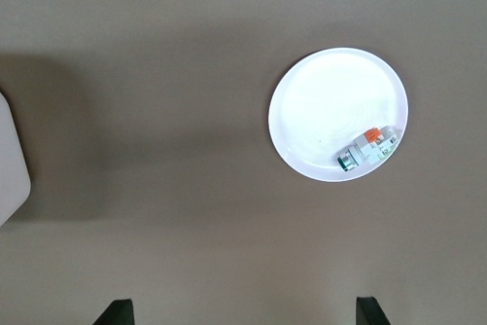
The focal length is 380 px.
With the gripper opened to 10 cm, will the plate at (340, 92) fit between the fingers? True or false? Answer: false
